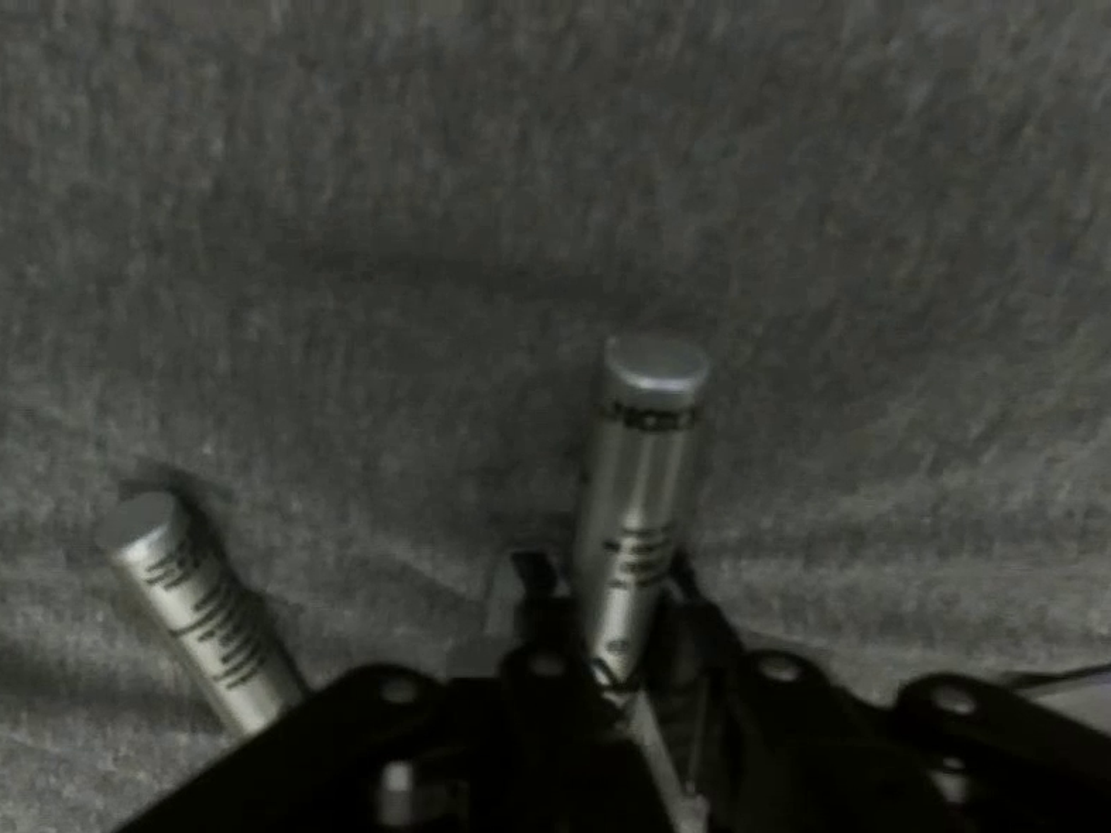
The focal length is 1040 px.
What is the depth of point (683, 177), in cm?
13.4
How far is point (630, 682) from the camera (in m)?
0.153
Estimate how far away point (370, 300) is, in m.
0.146
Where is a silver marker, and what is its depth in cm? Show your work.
Pixel: (658, 369)
Opposite edges: (581, 504), (686, 520)
Apparent size = √((686 − 581)² + (520 − 504)²) = 106 px
Actual size ≈ 1.4 cm
Depth = focal length × actual size ÷ apparent size = 1040 × 1.4 ÷ 106 = 13.7 cm
